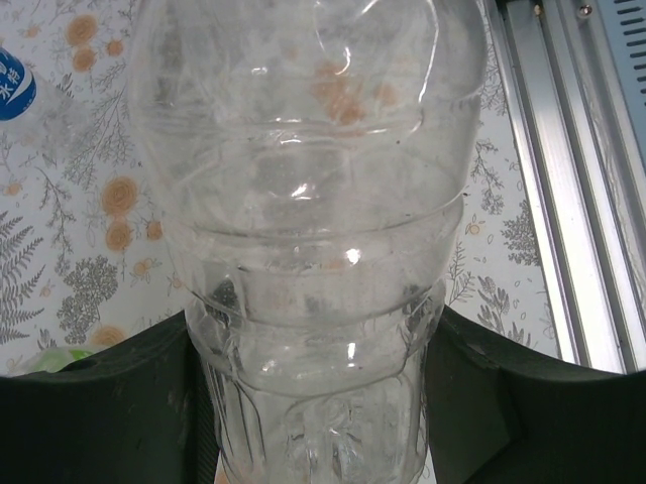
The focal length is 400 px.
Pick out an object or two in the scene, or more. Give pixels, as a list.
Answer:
- plain clear bottle (313,202)

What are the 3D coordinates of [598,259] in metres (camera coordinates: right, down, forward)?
(0.215, 0.013, 0.301)

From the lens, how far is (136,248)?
376mm

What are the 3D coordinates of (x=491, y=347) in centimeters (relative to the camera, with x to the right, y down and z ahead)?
(3.7, 2.3, 8.5)

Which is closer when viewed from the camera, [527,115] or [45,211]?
[527,115]

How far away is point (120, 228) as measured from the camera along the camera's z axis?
38.4 centimetres

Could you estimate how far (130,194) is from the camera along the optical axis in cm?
39.0

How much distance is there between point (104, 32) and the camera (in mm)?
440

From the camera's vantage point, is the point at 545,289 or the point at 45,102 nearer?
the point at 545,289

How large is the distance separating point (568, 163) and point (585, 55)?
0.10 metres

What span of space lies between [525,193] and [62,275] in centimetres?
43.2

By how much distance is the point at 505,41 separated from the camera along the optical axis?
351 mm

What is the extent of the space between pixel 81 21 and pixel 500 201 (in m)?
0.49

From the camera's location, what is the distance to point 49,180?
41.2cm

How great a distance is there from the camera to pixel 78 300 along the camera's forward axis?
37.7 centimetres

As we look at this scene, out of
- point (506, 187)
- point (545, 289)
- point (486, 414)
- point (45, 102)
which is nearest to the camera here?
point (486, 414)

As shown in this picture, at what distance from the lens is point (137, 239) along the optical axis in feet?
1.24

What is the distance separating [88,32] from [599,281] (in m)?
0.56
